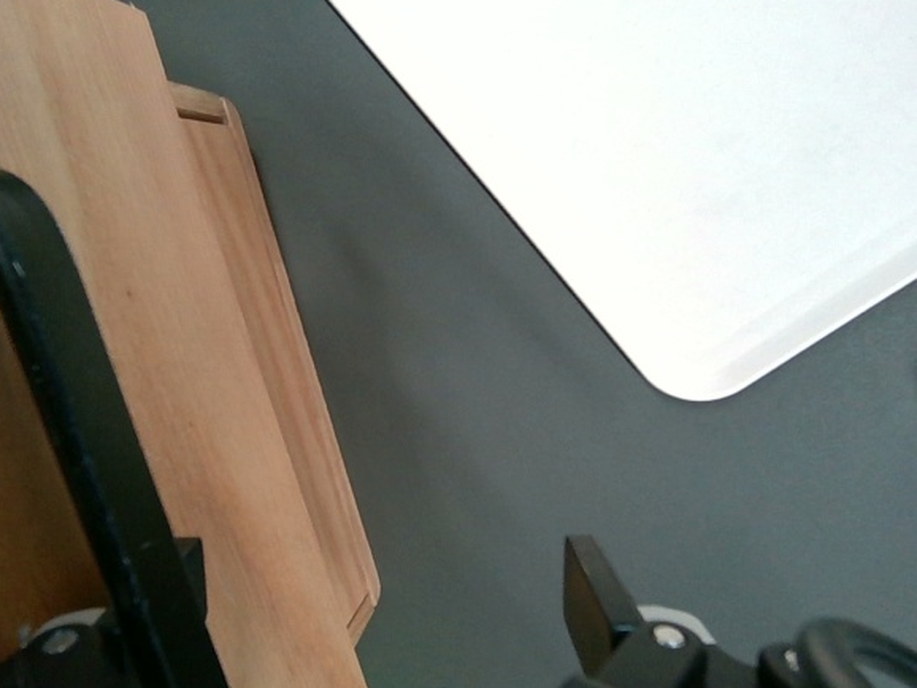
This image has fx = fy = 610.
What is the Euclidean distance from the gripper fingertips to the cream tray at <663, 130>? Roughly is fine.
approx 0.26m
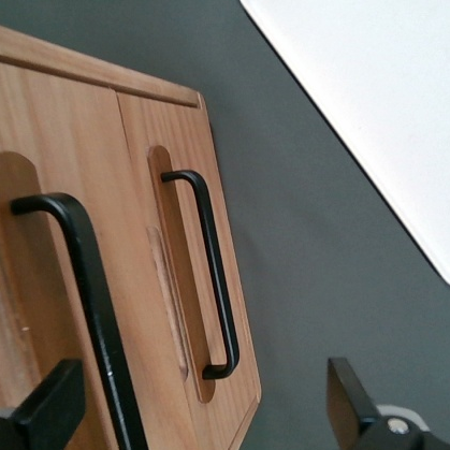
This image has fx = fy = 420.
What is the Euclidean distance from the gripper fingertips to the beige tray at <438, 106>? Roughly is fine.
approx 0.32m
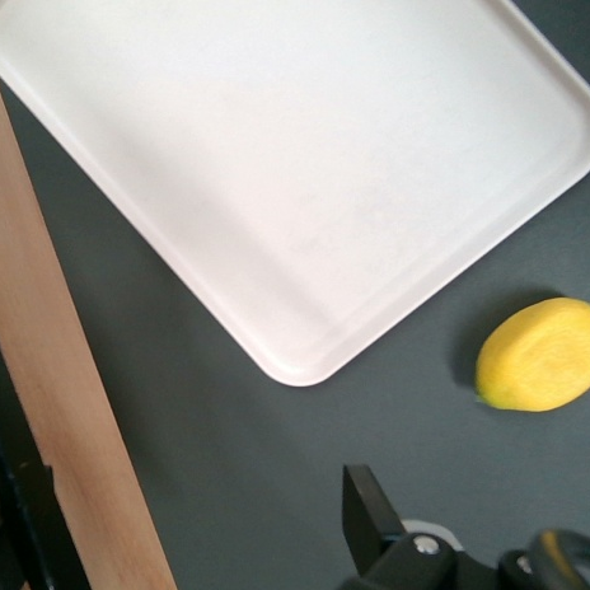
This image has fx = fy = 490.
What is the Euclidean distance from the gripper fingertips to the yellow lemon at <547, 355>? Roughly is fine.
approx 0.25m
